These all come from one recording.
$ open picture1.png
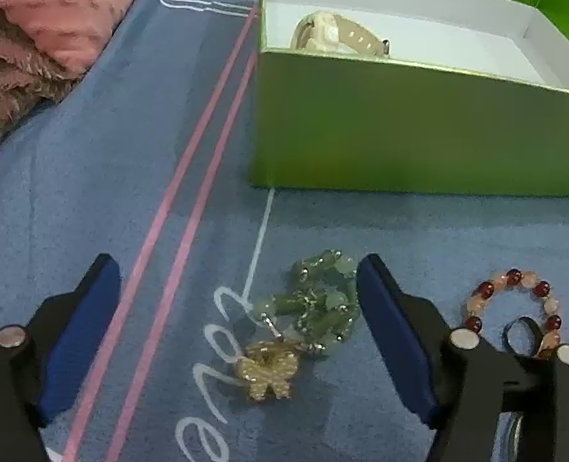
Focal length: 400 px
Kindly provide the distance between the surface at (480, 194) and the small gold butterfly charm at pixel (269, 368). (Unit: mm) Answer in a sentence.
As the crow flies, the surface at (480, 194) to the small gold butterfly charm at pixel (269, 368) is 139 millimeters.

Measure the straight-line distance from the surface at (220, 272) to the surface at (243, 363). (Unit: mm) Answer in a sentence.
Taking depth into account, the surface at (220, 272) and the surface at (243, 363) are 42 millimeters apart.

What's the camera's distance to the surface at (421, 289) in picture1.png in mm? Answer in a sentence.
The camera is separated from the surface at (421, 289) in picture1.png by 159 millimeters.

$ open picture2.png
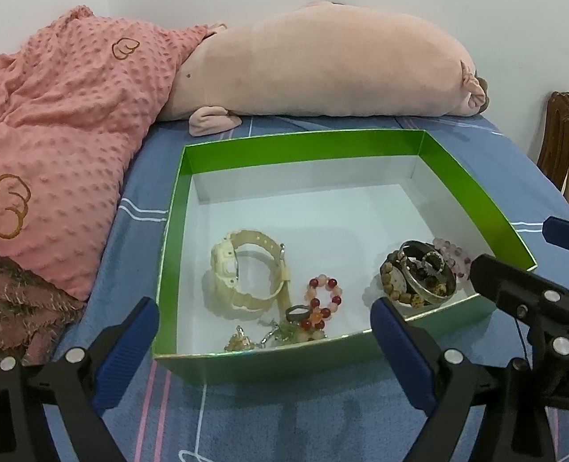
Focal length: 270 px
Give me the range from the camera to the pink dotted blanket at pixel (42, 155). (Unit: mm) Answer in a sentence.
The pink dotted blanket at pixel (42, 155) is at a depth of 185 millimeters.

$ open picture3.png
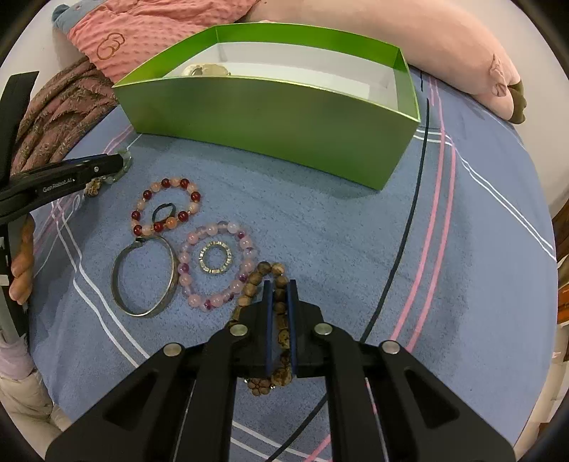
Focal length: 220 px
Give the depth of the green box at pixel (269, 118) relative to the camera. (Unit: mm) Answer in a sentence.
The distance from the camera to the green box at pixel (269, 118) is 135 millimeters.

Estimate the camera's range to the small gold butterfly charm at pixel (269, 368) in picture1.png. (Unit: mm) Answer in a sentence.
Measured from the camera, the small gold butterfly charm at pixel (269, 368) in picture1.png is 124 millimeters away.

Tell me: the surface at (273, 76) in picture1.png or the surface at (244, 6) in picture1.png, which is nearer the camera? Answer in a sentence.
Of the surface at (273, 76) in picture1.png and the surface at (244, 6) in picture1.png, the camera is closer to the surface at (273, 76) in picture1.png.

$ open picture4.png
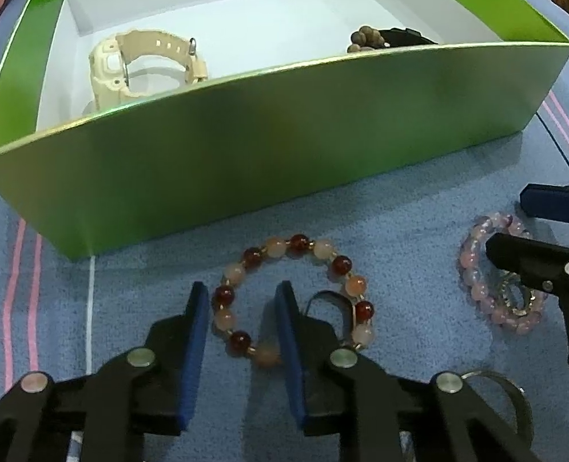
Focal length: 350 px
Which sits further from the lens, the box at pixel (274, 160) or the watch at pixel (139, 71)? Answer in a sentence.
Checking the watch at pixel (139, 71) against the box at pixel (274, 160), the farther from the camera turns out to be the watch.

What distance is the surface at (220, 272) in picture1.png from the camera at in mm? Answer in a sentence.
Looking through the camera, the surface at (220, 272) in picture1.png is about 153 millimeters away.

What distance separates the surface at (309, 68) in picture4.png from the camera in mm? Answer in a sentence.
The photo places the surface at (309, 68) in picture4.png at a depth of 88 millimeters.

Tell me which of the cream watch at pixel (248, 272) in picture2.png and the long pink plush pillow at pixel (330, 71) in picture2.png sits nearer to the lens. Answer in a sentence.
In the depth comparison of the cream watch at pixel (248, 272) in picture2.png and the long pink plush pillow at pixel (330, 71) in picture2.png, the closer one is the cream watch.

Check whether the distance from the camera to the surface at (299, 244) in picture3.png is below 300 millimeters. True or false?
True.

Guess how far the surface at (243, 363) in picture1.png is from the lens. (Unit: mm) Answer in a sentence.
From where the picture was taken, the surface at (243, 363) in picture1.png is about 123 millimeters away.

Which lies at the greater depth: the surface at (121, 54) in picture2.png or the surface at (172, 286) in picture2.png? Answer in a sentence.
From the camera's viewpoint, the farther of the surface at (121, 54) in picture2.png and the surface at (172, 286) in picture2.png is the surface at (121, 54) in picture2.png.

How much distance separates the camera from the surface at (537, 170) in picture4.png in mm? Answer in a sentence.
The camera is separated from the surface at (537, 170) in picture4.png by 174 millimeters.

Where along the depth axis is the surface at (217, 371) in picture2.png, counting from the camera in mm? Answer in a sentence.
The camera's distance to the surface at (217, 371) in picture2.png comes out to 137 millimeters.

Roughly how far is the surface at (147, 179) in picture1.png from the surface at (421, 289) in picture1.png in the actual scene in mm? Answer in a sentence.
The distance of the surface at (147, 179) in picture1.png from the surface at (421, 289) in picture1.png is about 131 millimeters.

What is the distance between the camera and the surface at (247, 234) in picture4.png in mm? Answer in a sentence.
The range from the camera to the surface at (247, 234) in picture4.png is 144 millimeters.

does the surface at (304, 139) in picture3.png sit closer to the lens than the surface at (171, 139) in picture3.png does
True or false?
True.

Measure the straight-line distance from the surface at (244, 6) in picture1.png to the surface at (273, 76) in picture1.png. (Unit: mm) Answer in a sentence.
As the crow flies, the surface at (244, 6) in picture1.png to the surface at (273, 76) in picture1.png is 200 millimeters.

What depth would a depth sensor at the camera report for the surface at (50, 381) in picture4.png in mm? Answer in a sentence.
The estimated depth of the surface at (50, 381) in picture4.png from the camera is 62 millimeters.

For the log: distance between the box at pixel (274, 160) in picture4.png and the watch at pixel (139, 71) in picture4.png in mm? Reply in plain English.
Straight-line distance, the box at pixel (274, 160) in picture4.png to the watch at pixel (139, 71) in picture4.png: 130 millimeters.

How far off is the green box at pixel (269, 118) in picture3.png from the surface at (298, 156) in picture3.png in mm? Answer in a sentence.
The vector from the surface at (298, 156) in picture3.png to the green box at pixel (269, 118) in picture3.png has a length of 39 millimeters.

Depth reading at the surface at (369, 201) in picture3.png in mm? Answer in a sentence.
Measured from the camera, the surface at (369, 201) in picture3.png is 156 millimeters away.

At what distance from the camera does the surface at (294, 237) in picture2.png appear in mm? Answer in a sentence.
Relative to the camera, the surface at (294, 237) in picture2.png sits at a depth of 262 millimeters.

